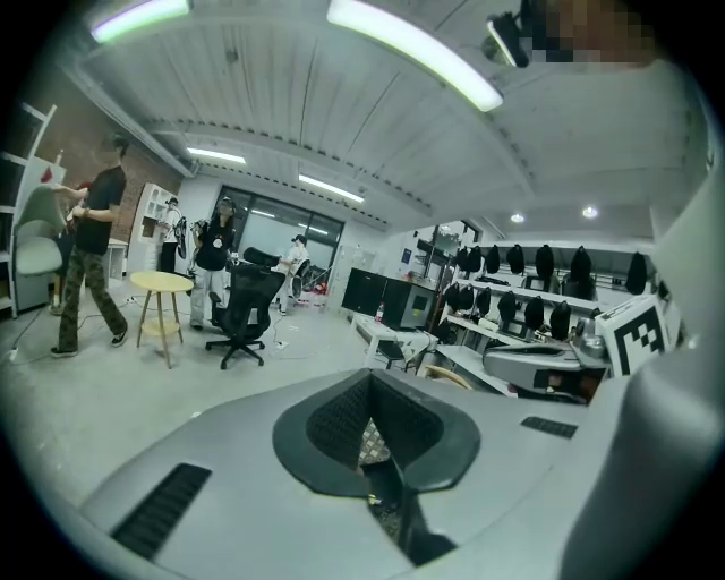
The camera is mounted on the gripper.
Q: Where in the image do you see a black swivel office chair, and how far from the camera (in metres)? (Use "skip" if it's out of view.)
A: (244,308), 1.31m
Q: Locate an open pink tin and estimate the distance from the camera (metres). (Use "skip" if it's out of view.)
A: skip
